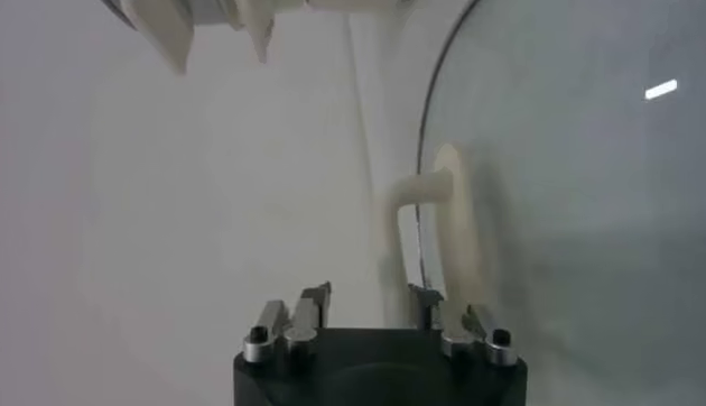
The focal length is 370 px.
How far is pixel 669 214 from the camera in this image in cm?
12.2

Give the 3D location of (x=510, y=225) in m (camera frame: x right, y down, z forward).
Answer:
(0.091, 0.013, 0.212)

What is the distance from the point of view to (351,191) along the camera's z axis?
1.894 feet

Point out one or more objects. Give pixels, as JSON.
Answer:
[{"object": "handle", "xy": [444, 220]}]

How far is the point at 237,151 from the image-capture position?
0.565 meters

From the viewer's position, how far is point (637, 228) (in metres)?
0.134

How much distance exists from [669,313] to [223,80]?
23.48 inches

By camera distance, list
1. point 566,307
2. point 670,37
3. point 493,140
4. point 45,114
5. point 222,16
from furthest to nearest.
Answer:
point 45,114, point 222,16, point 493,140, point 566,307, point 670,37

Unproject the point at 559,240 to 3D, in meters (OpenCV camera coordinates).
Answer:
(0.099, 0.018, 0.174)

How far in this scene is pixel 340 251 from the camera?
22.18 inches

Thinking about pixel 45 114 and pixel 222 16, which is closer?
pixel 222 16

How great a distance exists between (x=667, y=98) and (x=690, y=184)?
2.9 centimetres

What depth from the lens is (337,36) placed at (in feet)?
1.969

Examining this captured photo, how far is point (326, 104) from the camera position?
593 millimetres

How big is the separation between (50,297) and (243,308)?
0.847ft

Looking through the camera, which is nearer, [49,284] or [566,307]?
[566,307]

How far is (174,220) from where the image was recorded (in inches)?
21.20

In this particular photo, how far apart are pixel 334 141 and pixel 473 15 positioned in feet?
1.258
